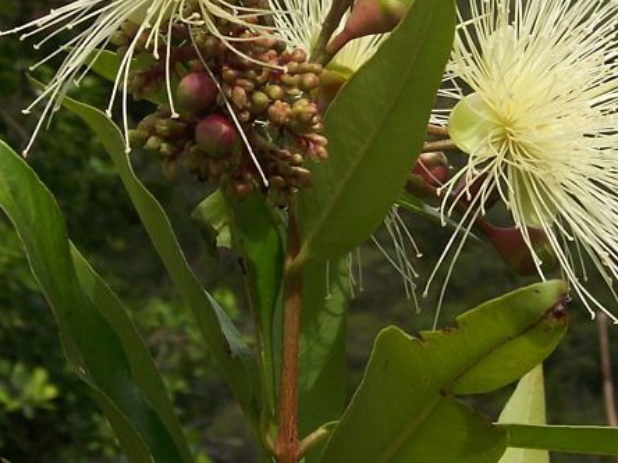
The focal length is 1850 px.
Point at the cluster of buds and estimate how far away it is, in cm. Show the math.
Location: (235, 114)
Edge pixels: (132, 84), (326, 141)
Size in pixels = √((326 - 132)² + (141 - 84)²) = 202 px
Real size ≈ 4.2 cm
Distance = focal length · real size / size in pixels = 1850 · 4.2 / 202 = 38.5 cm
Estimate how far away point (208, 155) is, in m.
0.383
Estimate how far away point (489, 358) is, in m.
0.366
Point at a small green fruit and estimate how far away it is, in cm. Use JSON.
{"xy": [382, 2], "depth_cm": 39.4}
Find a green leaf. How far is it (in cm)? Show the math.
Location: (180, 271)
Edge pixels: (68, 99), (255, 427)
Size in pixels = √((255 - 68)² + (427 - 99)²) = 378 px
Real size ≈ 8.5 cm
Distance = focal length · real size / size in pixels = 1850 · 8.5 / 378 = 41.6 cm
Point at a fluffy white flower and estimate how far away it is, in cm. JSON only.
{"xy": [313, 9], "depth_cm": 46.4}
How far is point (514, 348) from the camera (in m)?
0.363
